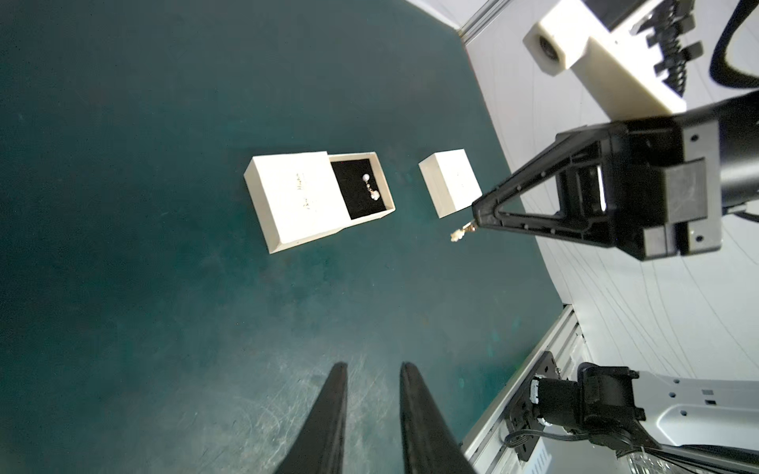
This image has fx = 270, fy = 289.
lens-to-white box near (454,190) distance: 0.409 metres
fingertip-to-earring distance: 0.244 metres
the white box near (454,190) offset left or right of the fingertips: right: 0.122 metres
